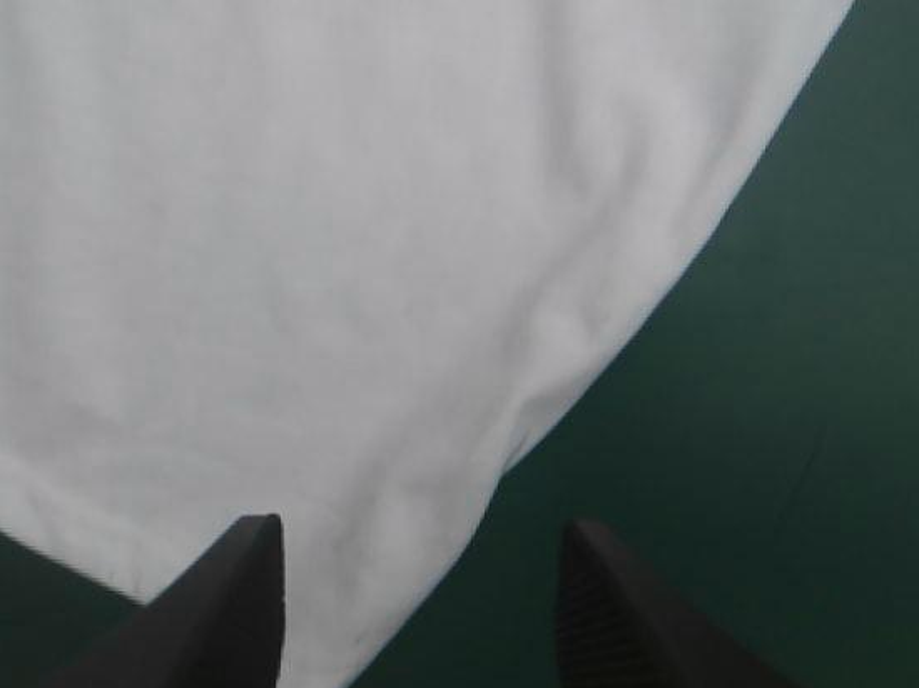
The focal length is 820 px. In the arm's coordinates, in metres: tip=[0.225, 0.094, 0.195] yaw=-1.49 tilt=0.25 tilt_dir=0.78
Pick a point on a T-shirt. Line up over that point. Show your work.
T-shirt: pixel (296, 249)
Going straight down, the gripper lands at: (477, 415)
Error right in the image: about -0.051 m
Error up in the image: about 0.043 m
Image right, in the arm's axes = (cos(yaw), sin(yaw)) = (cos(-1.49), sin(-1.49)) = (0.081, -0.997)
Image up, in the arm's axes = (-sin(yaw), cos(yaw)) = (0.997, 0.081)
Move = error right * image right + error up * image up = -0.051 * (0.081, -0.997) + 0.043 * (0.997, 0.081) = (0.039, 0.054) m
New position = tip + move = (0.225, 0.094) + (0.039, 0.054) = (0.264, 0.148) m
Distance to move = sqrt(0.039^2 + 0.054^2) = 0.067 m
Lined up to begin with (within 0.02 m)? 0.067 >= 0.02, so no
